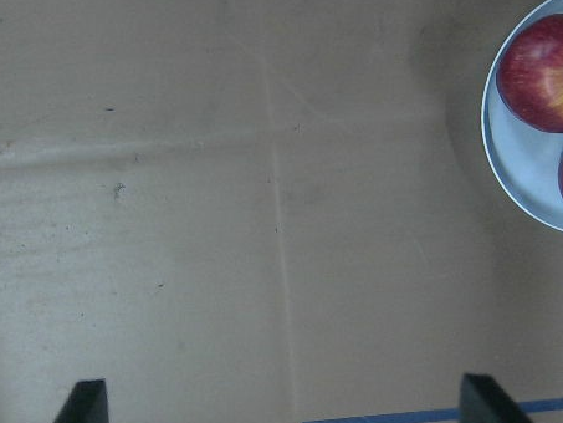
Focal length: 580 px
<question>Test item: indicate whether the plate at pixel (523, 154) is located left or right of the gripper.</question>
<answer>right</answer>
<question>Along the gripper's pointing direction, would the plate at pixel (523, 154) lie beyond a 60 cm advance?</question>
<answer>no</answer>
<question>To aim at the plate at pixel (523, 154), must I shift up or down in what my camera sees?</question>
<answer>up</answer>
